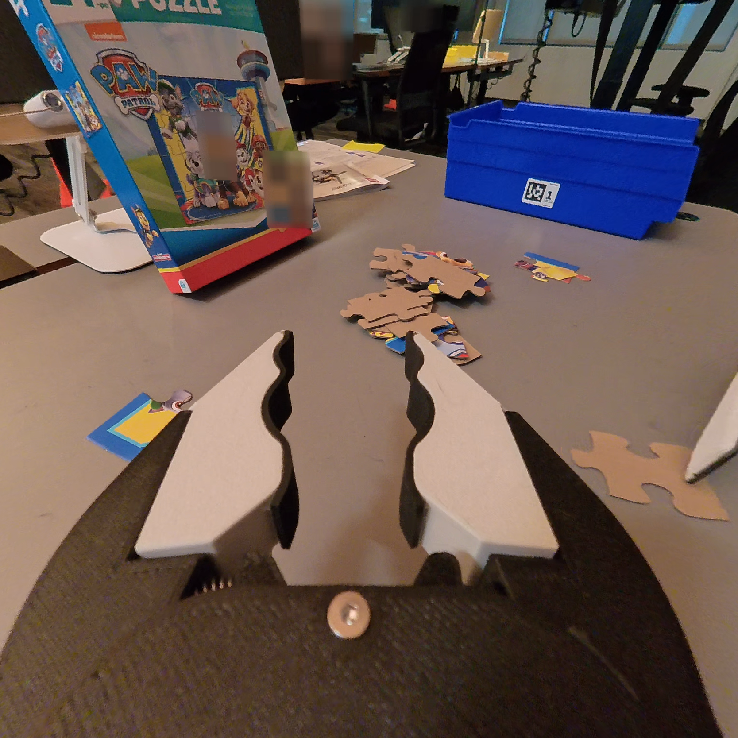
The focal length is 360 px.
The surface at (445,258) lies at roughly fourteen inches from the camera.
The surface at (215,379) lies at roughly ten inches from the camera.
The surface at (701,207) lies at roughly twenty-two inches from the camera.
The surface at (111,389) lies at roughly nine inches from the camera.
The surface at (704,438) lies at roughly eight inches from the camera.
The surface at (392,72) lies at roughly ninety-eight inches from the camera.
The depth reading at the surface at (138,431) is eight inches.
